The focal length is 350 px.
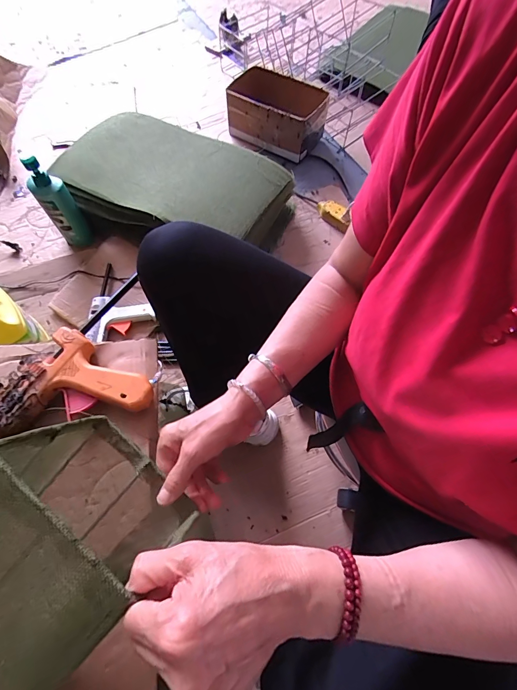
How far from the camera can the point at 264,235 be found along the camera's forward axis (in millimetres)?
904

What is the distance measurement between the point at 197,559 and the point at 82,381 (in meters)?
0.307

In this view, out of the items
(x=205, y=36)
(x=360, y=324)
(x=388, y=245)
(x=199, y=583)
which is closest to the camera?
(x=199, y=583)

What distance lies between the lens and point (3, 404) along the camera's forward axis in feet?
1.390

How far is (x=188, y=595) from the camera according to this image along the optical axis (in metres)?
0.199

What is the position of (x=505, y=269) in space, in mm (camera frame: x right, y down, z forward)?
(153, -47, 217)

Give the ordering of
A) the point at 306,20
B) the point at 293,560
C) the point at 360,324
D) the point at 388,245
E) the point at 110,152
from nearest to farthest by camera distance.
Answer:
1. the point at 293,560
2. the point at 388,245
3. the point at 360,324
4. the point at 110,152
5. the point at 306,20

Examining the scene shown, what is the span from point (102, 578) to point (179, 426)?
15.3cm

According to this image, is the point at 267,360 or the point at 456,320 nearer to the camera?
the point at 456,320

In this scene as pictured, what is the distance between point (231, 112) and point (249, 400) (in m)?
1.116

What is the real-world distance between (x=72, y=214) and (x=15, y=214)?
11.36 inches

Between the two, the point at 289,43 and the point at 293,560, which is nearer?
the point at 293,560

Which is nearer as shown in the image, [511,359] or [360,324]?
[511,359]

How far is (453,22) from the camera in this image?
20.7 cm

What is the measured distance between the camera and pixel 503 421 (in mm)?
223

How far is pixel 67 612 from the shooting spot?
8.33 inches

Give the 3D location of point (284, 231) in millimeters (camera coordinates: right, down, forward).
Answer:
(76, -333, 1029)

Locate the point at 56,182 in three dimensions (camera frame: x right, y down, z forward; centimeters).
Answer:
(-47.6, -38.5, 82.9)

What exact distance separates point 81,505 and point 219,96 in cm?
141.8

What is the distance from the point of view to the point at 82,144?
0.968m

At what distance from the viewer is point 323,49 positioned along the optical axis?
1.144 m

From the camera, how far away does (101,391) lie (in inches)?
17.42

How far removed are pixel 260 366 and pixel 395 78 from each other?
1.233m
